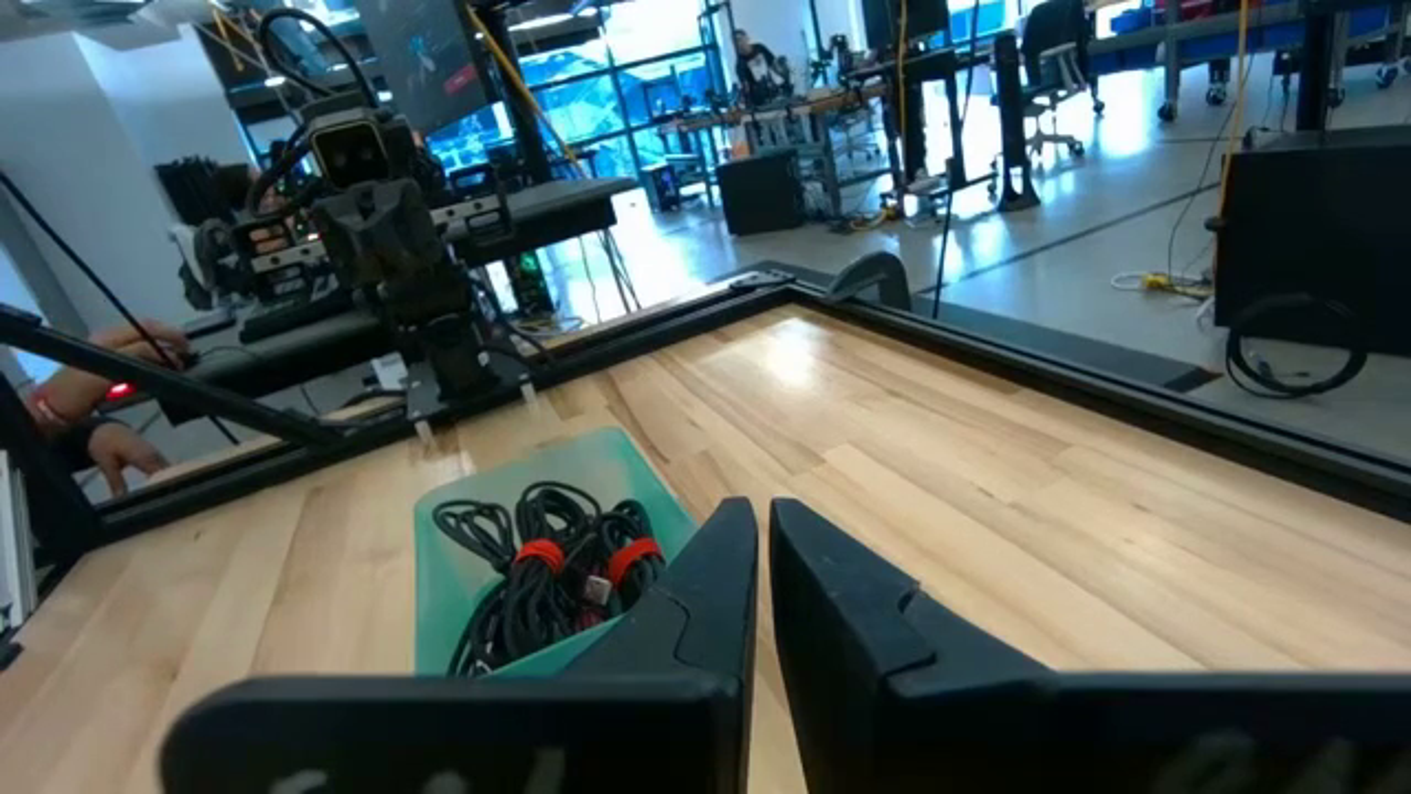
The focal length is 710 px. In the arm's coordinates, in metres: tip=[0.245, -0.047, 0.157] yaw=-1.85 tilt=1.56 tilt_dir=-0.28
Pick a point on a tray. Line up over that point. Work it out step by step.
Tray: at (450, 596)
Spot straight below the gripper: below the image
Offset right in the image ≈ -0.166 m
Offset up in the image ≈ 0.191 m
Image right, in the arm's axes = (cos(yaw), sin(yaw)) = (cos(-1.85), sin(-1.85)) = (-0.276, -0.961)
Image up, in the arm's axes = (-sin(yaw), cos(yaw)) = (0.961, -0.276)
Move = offset right · image right + offset up · image up = -0.166 · (-0.276, -0.961) + 0.191 · (0.961, -0.276) = (0.229, 0.107) m
New position = tip + move = (0.245, -0.047) + (0.229, 0.107) = (0.474, 0.060) m
Distance to move = √(0.229² + 0.107²) = 0.253 m
Lined up before moving (within 0.02 m)? 0.253 ≥ 0.02, so no
